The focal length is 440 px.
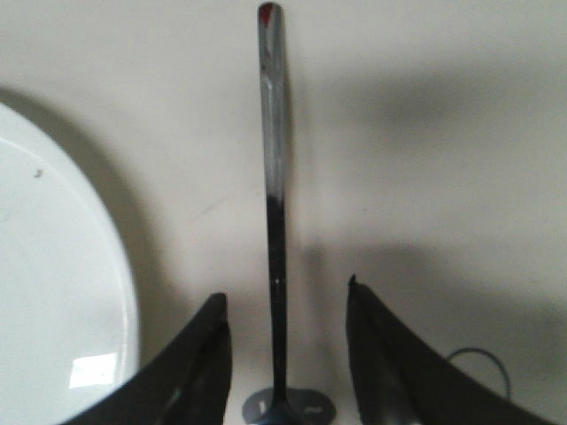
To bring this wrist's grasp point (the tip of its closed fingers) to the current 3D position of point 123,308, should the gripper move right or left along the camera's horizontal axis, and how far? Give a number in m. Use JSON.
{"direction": "left", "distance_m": 0.053}

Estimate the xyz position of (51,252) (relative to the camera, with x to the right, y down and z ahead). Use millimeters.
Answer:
(-84, 19, 162)

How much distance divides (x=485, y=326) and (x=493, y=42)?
3.82 inches

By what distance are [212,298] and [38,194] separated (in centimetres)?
9.4

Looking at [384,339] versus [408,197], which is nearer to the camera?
[384,339]

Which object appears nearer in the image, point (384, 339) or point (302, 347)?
point (384, 339)

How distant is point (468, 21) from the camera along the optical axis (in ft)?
0.507

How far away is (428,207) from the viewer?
15.1 centimetres

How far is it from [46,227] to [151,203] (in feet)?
0.132

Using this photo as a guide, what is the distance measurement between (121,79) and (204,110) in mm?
34

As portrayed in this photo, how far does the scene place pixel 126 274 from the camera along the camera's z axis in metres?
0.138

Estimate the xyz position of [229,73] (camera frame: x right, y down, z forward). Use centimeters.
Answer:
(-1.9, -4.8, 16.2)

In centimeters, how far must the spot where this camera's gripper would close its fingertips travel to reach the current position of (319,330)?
3.8

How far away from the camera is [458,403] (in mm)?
65

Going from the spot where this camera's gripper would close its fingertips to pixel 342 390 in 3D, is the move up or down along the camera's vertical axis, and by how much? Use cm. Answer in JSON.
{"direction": "down", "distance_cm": 3.1}

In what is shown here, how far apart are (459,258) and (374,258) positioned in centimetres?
2.8

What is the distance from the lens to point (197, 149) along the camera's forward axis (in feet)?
0.526

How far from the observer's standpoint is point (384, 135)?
15.5cm

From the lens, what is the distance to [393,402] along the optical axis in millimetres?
76

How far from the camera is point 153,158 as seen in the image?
0.529 ft

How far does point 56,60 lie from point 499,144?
0.539 ft

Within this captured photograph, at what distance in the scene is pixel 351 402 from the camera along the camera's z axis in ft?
0.485

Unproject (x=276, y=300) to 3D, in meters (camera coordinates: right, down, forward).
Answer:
(-0.001, 0.034, 0.153)

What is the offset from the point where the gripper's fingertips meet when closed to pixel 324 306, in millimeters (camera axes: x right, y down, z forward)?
(12, 4, 35)

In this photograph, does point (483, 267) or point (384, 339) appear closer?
point (384, 339)
